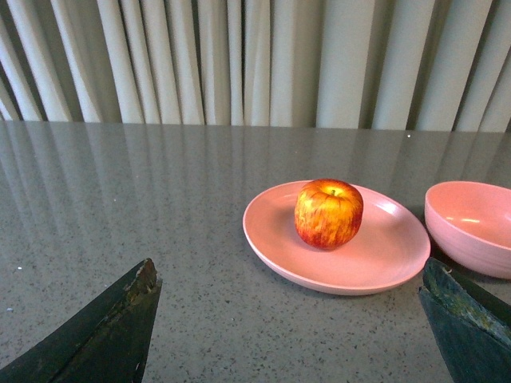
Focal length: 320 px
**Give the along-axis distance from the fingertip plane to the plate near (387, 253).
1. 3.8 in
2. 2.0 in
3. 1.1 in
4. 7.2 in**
4.

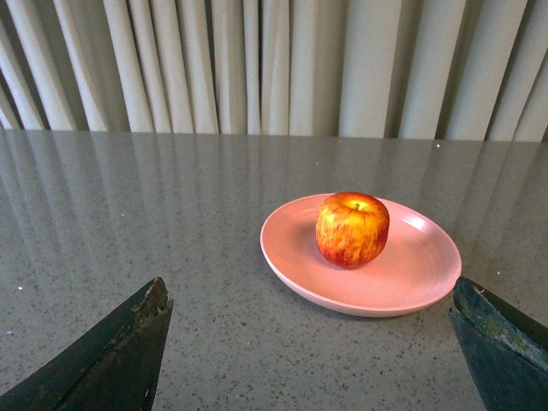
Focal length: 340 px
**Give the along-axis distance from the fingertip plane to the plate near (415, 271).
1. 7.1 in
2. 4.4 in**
1.

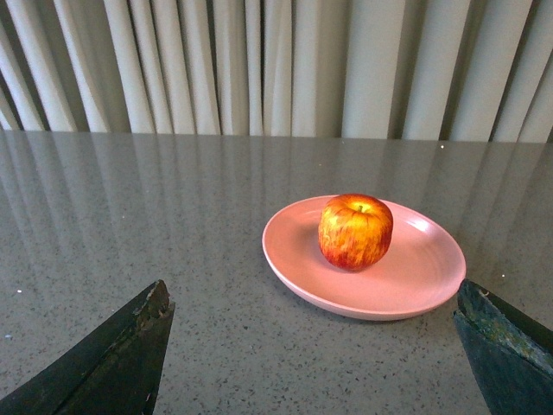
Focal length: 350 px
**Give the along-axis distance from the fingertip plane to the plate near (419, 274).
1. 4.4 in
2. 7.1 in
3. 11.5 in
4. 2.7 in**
2.

